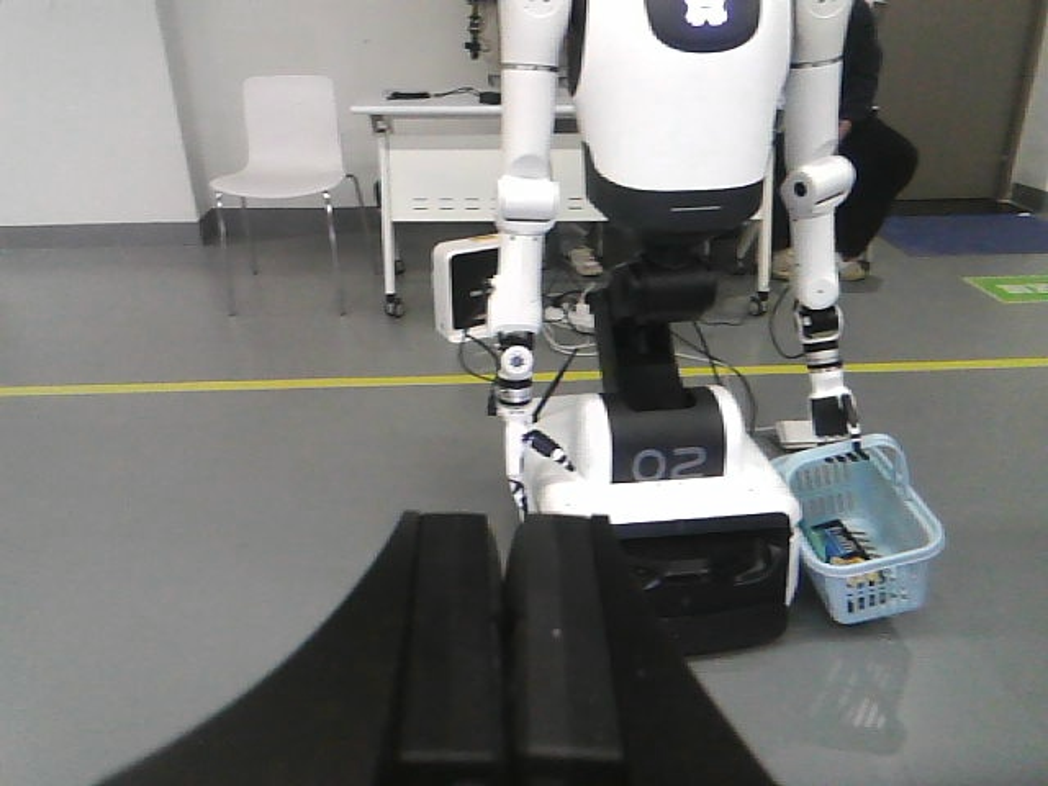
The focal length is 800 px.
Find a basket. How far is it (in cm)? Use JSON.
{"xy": [863, 490], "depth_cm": 156.9}
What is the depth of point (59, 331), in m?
2.843
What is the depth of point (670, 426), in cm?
140.1
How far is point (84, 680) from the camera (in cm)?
142.1
